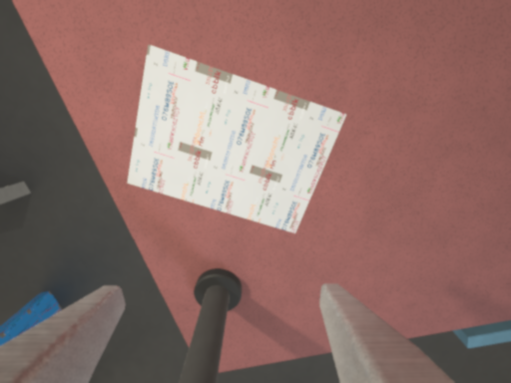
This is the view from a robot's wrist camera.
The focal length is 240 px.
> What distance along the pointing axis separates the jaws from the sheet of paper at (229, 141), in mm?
299
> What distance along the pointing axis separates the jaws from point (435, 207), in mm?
288
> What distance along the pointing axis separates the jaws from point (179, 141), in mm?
301
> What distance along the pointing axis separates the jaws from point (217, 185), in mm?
297
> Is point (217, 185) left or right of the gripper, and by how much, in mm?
48 left
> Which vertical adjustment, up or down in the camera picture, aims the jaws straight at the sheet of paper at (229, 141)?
up
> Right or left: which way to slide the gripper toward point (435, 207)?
right
